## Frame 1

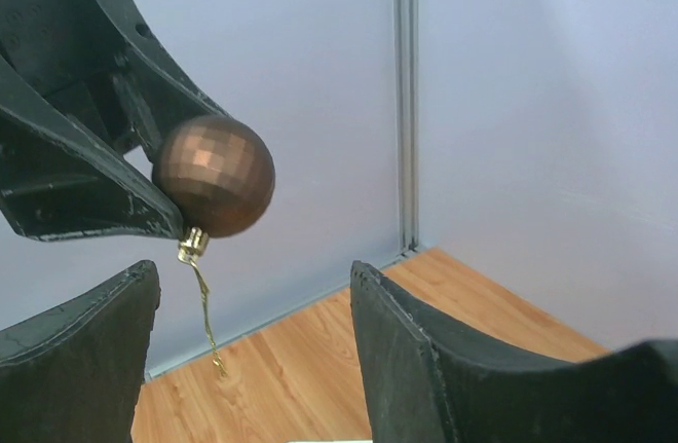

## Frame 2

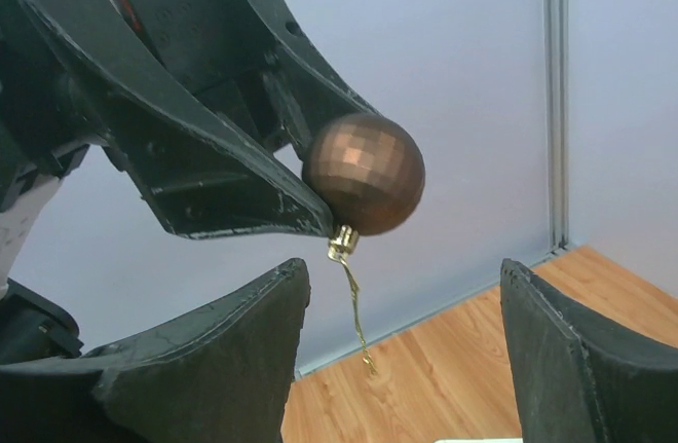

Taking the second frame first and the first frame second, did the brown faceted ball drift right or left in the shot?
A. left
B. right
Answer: A
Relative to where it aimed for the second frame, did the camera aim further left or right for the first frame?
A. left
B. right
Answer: B
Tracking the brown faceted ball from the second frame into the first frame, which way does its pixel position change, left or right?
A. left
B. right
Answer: A
